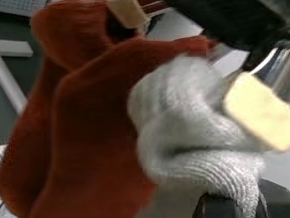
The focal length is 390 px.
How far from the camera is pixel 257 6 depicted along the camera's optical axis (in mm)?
84

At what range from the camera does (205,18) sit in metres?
0.09

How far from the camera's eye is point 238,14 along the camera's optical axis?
0.09 meters

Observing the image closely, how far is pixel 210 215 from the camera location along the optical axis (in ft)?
0.23

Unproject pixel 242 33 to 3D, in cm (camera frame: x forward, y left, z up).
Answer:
(8.9, -2.2, 1.7)

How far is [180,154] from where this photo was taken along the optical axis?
0.272ft

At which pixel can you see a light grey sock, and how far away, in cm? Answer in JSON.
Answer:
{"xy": [186, 128], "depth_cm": 8.2}

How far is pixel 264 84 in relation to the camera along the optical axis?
8.7 cm

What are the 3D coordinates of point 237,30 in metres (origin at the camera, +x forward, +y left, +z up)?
(0.089, -0.021, 0.018)

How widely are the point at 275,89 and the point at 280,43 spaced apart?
0.035 feet

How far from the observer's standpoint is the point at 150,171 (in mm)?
88

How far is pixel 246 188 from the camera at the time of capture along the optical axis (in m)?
0.07
